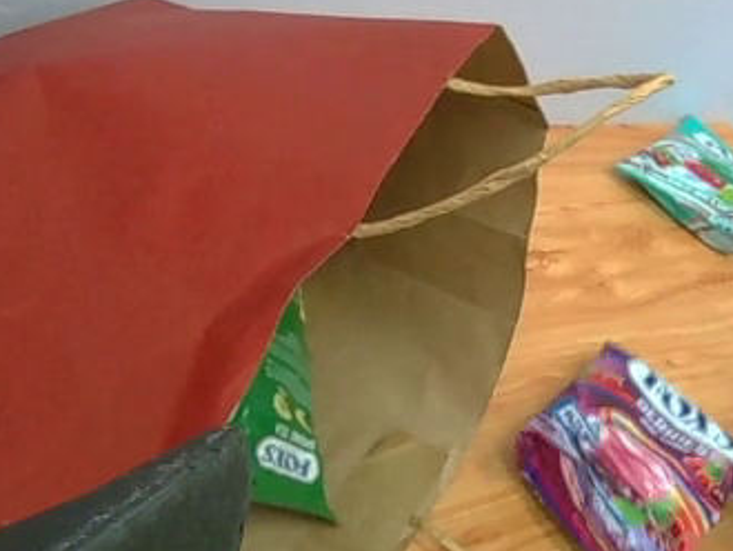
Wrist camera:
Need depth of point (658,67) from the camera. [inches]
30.3

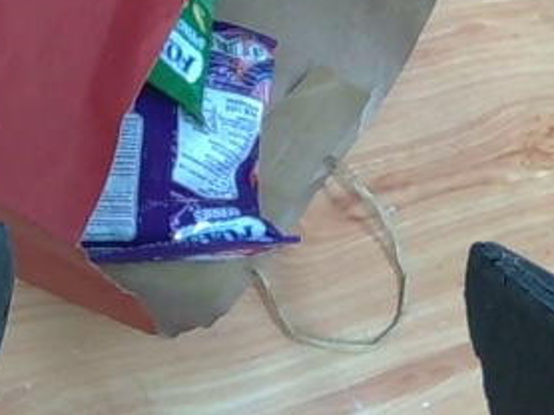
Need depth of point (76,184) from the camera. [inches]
7.6

